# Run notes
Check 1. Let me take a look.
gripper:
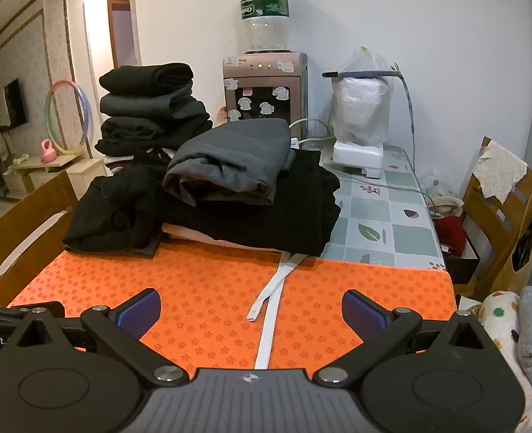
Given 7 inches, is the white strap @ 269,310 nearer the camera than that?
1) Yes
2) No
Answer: 2
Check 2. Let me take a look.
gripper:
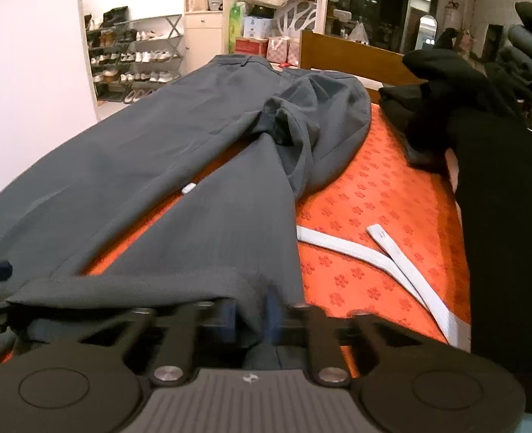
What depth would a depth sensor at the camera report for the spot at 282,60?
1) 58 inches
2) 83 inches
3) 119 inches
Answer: 2
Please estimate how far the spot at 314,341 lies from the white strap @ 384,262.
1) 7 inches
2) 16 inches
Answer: 1
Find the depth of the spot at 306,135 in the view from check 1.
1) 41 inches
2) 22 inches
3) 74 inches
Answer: 1
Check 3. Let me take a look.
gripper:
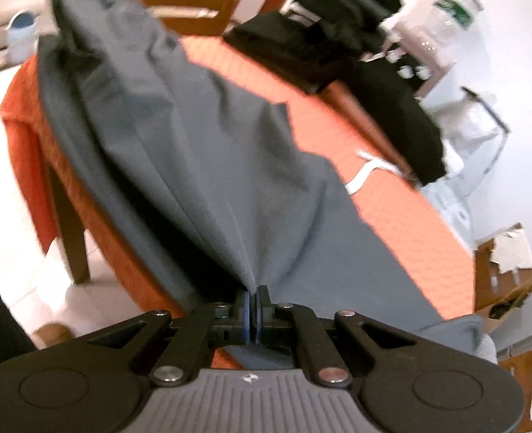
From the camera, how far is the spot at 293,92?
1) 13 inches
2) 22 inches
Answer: 2
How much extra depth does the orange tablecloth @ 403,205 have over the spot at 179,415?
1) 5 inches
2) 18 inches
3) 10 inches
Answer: 2
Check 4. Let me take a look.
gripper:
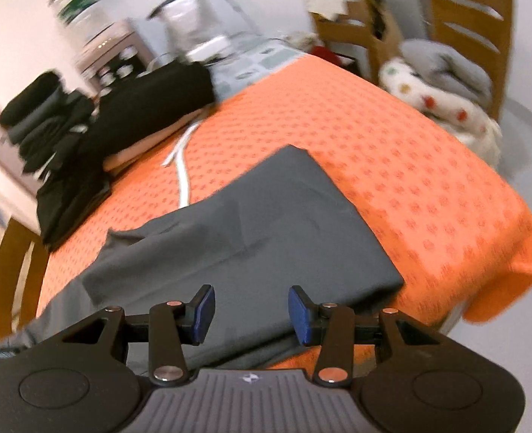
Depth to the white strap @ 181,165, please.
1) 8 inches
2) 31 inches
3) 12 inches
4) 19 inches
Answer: 4
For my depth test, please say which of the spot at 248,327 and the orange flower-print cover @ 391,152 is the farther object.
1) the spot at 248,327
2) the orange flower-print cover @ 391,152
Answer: 2
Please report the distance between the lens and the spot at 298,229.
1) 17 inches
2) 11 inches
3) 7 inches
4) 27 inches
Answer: 2
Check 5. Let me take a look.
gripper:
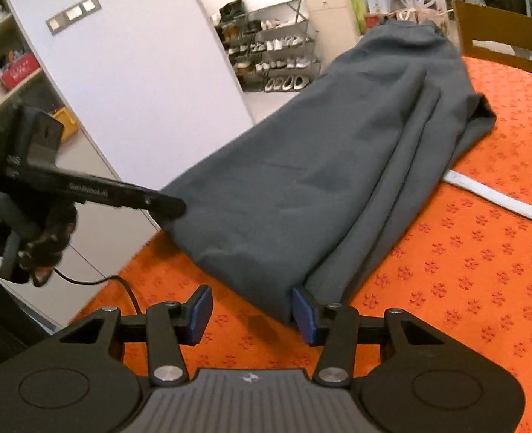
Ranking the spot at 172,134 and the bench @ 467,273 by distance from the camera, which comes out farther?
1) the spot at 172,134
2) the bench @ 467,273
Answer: 1
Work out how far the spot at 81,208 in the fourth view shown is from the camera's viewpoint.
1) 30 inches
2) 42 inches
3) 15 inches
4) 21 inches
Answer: 4
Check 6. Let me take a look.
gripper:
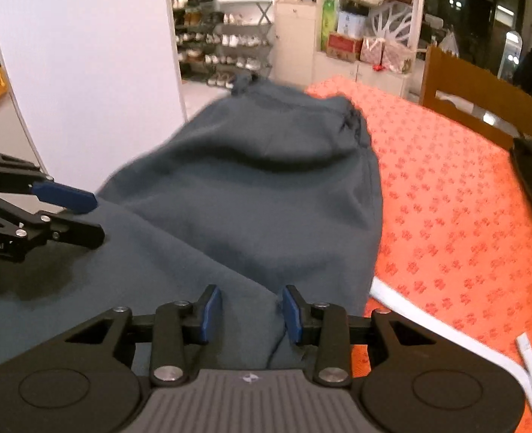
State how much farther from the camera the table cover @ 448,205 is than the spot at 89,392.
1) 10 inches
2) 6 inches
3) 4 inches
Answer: 1
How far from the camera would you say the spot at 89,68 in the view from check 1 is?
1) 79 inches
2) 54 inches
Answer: 1
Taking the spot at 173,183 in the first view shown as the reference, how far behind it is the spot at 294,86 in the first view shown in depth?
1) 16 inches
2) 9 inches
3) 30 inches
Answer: 1
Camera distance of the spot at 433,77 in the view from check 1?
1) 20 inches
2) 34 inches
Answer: 2
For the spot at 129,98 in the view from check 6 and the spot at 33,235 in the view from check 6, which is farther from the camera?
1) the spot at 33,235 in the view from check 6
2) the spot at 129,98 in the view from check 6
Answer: 2
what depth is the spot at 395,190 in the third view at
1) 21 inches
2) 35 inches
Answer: 1
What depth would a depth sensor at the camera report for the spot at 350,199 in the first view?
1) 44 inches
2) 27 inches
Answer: 2
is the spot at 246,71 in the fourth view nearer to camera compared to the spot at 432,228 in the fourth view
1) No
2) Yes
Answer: 1
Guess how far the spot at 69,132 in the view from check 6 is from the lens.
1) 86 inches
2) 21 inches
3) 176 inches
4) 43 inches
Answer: 4
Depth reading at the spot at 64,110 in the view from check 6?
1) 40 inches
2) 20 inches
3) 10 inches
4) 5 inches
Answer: 1
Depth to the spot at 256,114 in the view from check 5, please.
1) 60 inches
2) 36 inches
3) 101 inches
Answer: 3
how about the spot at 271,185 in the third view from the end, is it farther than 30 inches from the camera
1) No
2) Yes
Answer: 1
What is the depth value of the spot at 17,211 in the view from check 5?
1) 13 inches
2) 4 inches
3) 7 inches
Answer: 3
